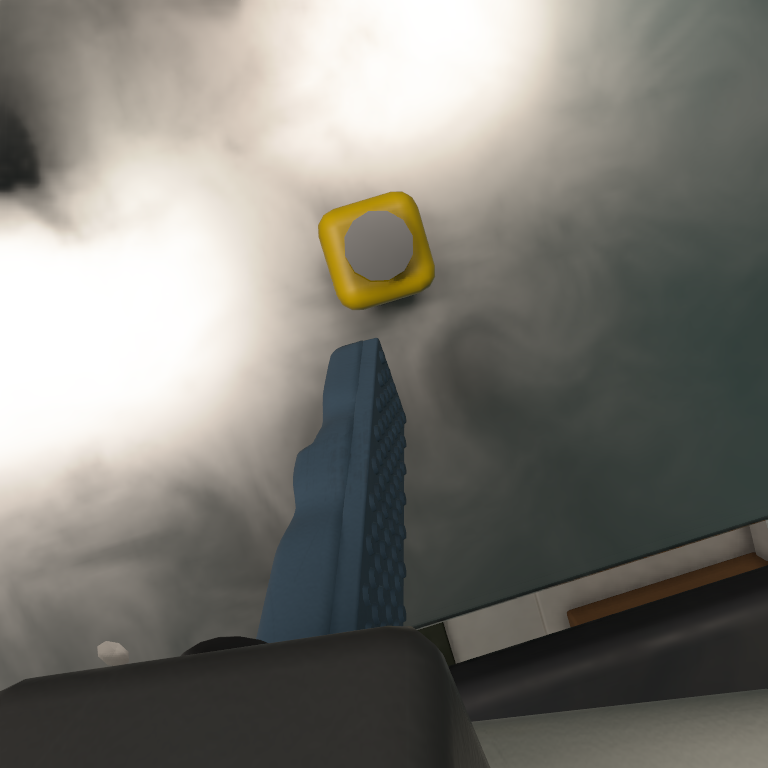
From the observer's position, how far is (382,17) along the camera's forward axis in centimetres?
23.8

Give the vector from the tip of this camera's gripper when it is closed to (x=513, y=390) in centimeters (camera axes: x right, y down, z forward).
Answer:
(5.2, 0.5, 11.9)

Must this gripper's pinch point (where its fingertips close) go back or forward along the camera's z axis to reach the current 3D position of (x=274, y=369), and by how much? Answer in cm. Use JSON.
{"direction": "forward", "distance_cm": 11.3}

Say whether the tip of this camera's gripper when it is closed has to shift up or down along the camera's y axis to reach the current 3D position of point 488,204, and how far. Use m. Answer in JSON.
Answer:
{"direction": "up", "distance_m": 0.071}

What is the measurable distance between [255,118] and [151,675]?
23.9cm

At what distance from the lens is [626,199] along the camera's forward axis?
0.820 ft

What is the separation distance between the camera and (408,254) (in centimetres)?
20.8

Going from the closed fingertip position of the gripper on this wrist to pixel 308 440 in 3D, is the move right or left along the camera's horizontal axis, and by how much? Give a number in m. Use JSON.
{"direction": "left", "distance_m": 0.034}

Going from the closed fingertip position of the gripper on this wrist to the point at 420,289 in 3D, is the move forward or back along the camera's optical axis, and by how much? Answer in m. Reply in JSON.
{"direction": "forward", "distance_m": 0.084}

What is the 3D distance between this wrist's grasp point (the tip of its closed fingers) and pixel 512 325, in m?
0.129

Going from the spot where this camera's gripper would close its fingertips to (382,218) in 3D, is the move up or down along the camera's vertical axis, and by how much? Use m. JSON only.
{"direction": "up", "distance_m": 0.054}

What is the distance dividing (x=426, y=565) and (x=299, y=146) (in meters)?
0.182

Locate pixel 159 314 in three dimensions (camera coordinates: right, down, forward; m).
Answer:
(-0.091, -0.028, 0.245)

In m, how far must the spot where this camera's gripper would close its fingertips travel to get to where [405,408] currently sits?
0.118

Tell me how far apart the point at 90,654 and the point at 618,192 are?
295 mm

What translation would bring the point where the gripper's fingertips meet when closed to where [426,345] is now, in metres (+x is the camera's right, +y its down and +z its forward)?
(0.015, -0.014, 0.115)

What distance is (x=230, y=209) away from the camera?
24.3 cm

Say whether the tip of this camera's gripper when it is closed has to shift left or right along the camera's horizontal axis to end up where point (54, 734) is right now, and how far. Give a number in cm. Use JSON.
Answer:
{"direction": "left", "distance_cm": 2.2}

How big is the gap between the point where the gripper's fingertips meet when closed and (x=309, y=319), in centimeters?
11.9

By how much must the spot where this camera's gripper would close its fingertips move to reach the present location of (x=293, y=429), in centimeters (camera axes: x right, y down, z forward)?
(-4.0, 2.1, 11.6)
